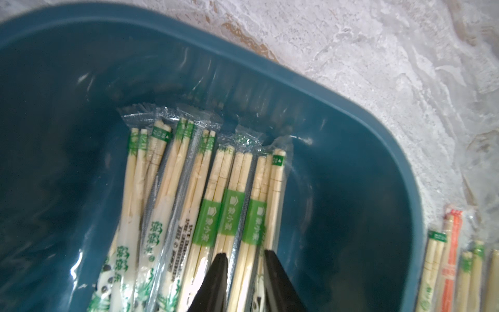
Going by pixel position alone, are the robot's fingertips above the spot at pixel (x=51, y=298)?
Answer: Yes.
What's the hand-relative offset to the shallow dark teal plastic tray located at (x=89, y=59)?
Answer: Travel 5.5 centimeters left, 9.0 centimeters up and 0.8 centimeters forward.
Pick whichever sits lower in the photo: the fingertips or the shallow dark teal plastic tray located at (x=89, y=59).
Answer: In the photo, the fingertips appear lower than the shallow dark teal plastic tray located at (x=89, y=59).
